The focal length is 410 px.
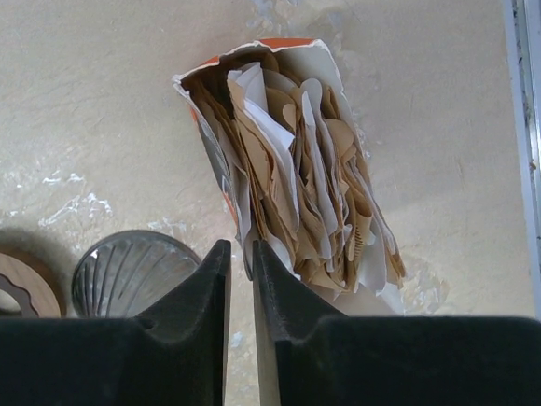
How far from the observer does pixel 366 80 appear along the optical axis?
282 mm

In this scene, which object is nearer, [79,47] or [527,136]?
[79,47]

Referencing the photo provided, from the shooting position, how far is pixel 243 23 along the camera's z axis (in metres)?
0.262

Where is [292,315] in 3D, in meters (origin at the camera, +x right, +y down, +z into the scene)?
(0.004, 0.022, 0.079)

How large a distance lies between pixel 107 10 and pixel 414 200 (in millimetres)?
252

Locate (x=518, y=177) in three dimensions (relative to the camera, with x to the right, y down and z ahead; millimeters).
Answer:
(188, -19, 318)

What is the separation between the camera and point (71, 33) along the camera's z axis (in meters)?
0.252

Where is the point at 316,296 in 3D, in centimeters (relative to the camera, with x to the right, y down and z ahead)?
(1.0, 2.1, 9.1)

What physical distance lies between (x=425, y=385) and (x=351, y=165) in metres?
0.122

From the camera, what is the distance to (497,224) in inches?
12.91

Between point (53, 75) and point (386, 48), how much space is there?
0.223 meters

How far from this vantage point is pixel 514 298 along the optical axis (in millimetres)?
351

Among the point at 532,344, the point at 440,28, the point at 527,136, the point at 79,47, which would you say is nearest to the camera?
the point at 532,344

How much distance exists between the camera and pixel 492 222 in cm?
32.7

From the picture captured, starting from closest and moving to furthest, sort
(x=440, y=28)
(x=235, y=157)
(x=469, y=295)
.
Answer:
(x=235, y=157) < (x=440, y=28) < (x=469, y=295)

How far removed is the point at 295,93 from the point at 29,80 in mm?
208

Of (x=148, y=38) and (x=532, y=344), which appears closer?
(x=532, y=344)

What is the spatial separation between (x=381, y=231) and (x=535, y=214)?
26.2cm

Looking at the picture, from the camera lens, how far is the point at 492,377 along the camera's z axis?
3.2cm

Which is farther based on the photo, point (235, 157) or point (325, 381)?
point (235, 157)

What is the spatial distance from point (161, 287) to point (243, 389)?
0.123 m

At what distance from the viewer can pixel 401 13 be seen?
10.72 inches

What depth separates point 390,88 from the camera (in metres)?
0.286
